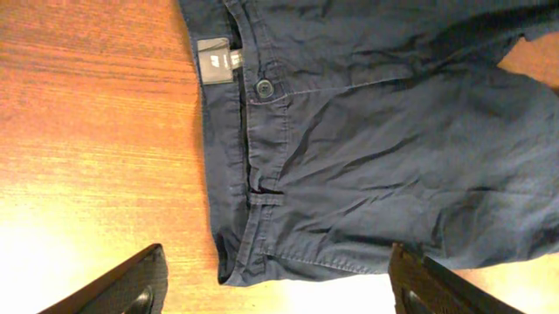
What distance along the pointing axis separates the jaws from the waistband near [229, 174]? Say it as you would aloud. Eighteen centimetres
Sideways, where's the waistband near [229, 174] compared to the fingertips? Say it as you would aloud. Left: five centimetres
